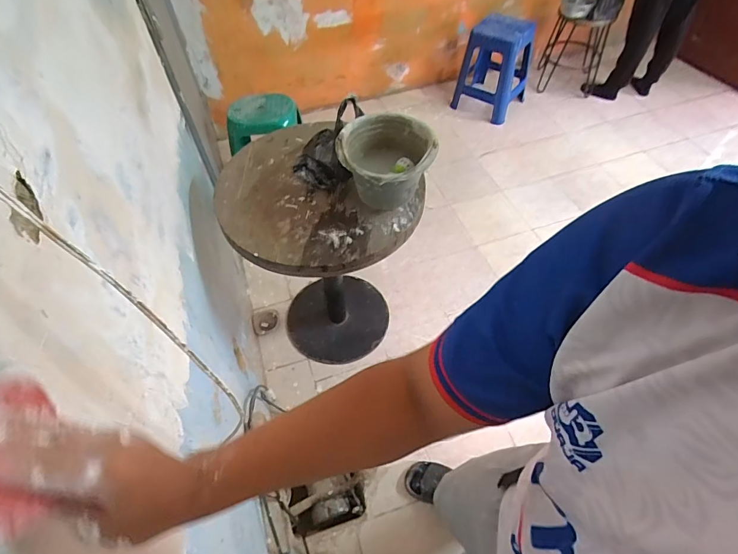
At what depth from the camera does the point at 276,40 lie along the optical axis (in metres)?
2.378

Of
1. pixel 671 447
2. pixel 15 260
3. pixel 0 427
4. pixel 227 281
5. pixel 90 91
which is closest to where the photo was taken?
pixel 671 447

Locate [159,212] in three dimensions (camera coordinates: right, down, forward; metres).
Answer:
(-0.445, -0.139, 0.873)

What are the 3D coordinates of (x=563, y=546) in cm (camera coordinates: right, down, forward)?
(14.6, 20.1, 31.6)

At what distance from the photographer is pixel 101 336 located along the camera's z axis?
0.495 metres

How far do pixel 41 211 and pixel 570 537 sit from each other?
0.577 m

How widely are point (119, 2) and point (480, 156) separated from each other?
5.988 feet

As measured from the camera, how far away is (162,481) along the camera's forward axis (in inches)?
12.59

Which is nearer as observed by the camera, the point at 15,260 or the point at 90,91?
the point at 15,260

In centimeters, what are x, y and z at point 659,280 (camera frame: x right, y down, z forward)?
(14.3, 0.1, 20.7)

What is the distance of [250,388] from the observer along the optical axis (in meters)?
1.321

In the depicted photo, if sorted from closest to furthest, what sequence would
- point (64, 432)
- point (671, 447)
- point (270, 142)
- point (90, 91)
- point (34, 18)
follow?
point (671, 447) < point (64, 432) < point (34, 18) < point (90, 91) < point (270, 142)

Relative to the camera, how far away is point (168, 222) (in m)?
0.915

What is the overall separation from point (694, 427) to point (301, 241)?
921mm

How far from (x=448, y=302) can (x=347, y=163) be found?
0.887 metres

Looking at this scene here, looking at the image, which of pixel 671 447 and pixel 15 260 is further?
pixel 15 260

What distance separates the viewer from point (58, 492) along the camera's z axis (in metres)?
0.274

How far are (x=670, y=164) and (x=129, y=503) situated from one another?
2808 mm

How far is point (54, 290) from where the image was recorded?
1.391 feet

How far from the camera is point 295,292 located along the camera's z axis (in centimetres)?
185.8

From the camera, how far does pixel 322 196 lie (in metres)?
1.138

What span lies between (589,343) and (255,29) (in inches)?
100.93
